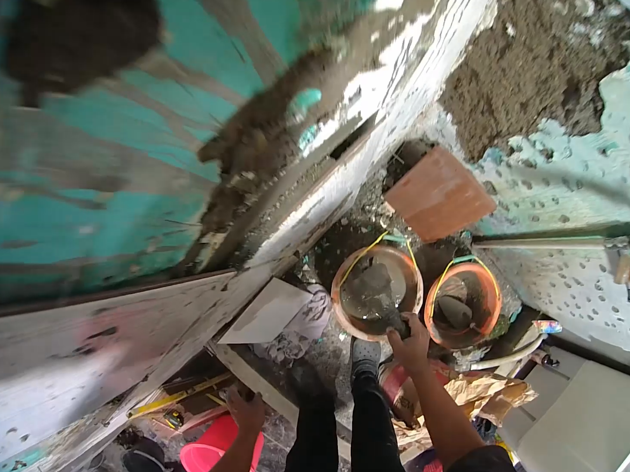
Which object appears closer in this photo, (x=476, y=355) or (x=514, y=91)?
(x=514, y=91)

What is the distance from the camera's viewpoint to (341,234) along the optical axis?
98.4cm

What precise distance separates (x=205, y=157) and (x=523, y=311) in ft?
4.417

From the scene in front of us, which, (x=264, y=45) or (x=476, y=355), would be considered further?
(x=476, y=355)

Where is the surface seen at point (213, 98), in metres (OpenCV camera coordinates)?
(-0.039, -0.053, 0.087)

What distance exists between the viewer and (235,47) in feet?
0.238

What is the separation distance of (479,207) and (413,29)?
68.1 centimetres

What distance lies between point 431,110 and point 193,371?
1.232 m

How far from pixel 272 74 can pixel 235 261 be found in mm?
222

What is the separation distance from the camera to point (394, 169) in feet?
3.127

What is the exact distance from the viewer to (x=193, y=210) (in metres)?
0.146

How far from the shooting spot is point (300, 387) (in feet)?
2.941

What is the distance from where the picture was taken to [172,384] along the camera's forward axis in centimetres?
77.7

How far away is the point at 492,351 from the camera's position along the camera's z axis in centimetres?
90.1

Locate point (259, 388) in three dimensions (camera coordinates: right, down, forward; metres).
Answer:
(-0.199, 0.547, 0.826)

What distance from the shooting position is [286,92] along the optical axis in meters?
0.133

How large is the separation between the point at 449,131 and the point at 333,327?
0.776 m

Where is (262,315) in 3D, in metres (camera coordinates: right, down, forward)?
(-0.182, 0.277, 0.878)

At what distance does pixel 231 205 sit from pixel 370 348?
892 millimetres

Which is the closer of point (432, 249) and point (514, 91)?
point (514, 91)

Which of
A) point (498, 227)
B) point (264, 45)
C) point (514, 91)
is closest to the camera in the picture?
point (264, 45)

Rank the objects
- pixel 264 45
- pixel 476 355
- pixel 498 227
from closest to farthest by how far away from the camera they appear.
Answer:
1. pixel 264 45
2. pixel 498 227
3. pixel 476 355

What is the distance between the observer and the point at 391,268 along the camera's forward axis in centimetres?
82.8
